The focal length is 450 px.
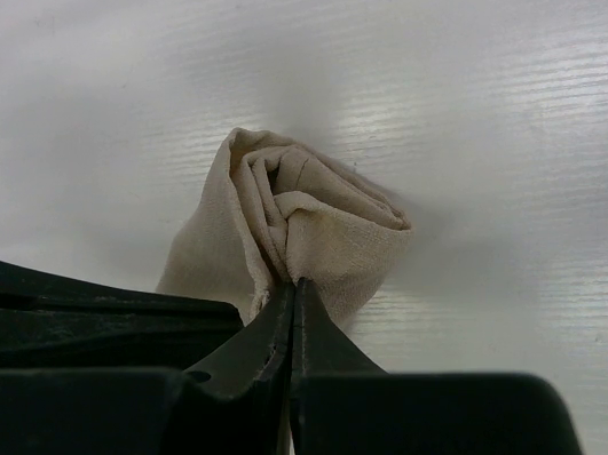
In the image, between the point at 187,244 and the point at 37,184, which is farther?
the point at 37,184

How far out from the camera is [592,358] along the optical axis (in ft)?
0.552

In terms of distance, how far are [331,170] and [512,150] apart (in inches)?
2.64

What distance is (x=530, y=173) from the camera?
16.4cm

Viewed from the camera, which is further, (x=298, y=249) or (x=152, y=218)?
(x=152, y=218)

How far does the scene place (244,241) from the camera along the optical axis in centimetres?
15.0

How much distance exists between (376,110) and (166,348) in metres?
0.116

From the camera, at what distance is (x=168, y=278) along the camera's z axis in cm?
19.7

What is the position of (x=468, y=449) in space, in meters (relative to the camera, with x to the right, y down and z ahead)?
(0.011, 0.015, 0.030)

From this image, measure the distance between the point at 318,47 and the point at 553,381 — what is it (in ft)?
0.532

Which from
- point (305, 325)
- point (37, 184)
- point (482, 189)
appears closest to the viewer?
point (305, 325)

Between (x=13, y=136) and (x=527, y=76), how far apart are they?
0.252 m

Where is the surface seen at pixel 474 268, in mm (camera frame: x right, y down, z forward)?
(67, 16, 177)

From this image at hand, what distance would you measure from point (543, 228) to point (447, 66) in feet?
0.229

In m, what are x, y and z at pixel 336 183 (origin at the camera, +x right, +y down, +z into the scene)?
(0.012, -0.017, 0.171)

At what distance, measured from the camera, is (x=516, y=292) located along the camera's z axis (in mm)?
173

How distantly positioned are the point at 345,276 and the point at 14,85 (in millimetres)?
208

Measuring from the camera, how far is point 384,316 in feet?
0.635

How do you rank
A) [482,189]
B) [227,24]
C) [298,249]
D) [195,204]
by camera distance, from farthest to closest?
1. [195,204]
2. [227,24]
3. [482,189]
4. [298,249]

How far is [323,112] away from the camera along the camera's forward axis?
186 millimetres

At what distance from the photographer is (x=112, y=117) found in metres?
0.221

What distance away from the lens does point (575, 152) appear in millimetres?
158

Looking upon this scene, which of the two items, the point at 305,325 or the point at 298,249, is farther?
the point at 298,249
